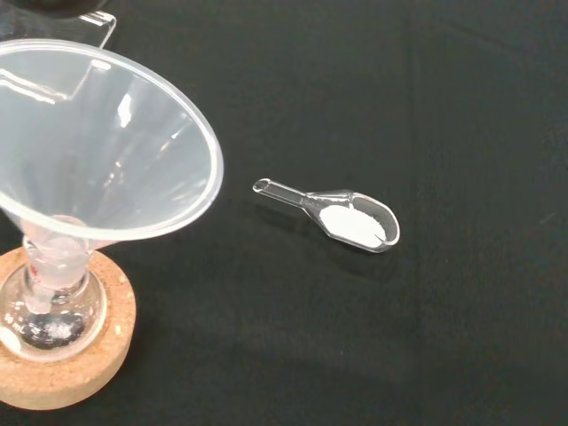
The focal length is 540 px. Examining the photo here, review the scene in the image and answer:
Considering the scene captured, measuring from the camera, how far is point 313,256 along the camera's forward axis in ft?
1.204

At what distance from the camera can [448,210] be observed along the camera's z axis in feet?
1.419

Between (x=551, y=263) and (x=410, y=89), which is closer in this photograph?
(x=551, y=263)

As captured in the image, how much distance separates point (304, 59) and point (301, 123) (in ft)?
0.259

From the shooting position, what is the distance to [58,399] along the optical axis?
0.257 meters

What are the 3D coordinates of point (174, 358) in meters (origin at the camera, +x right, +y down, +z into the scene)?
(-0.062, 0.080, 0.300)

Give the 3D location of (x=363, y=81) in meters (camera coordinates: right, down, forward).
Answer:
(0.069, -0.119, 0.486)

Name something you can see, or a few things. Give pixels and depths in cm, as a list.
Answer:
- weighing funnel (353, 221): 38.9 cm

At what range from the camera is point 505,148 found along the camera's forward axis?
0.500 meters

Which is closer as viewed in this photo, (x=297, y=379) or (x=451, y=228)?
(x=297, y=379)

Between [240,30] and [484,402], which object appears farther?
[240,30]

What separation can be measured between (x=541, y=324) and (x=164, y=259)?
27.4 cm

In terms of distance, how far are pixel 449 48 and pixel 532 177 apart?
0.164 meters

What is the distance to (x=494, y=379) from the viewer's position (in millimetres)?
360

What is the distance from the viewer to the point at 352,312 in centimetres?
35.2

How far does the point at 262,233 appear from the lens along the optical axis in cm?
36.3

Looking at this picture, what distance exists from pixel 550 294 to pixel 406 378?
0.155 m

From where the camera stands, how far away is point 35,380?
247mm
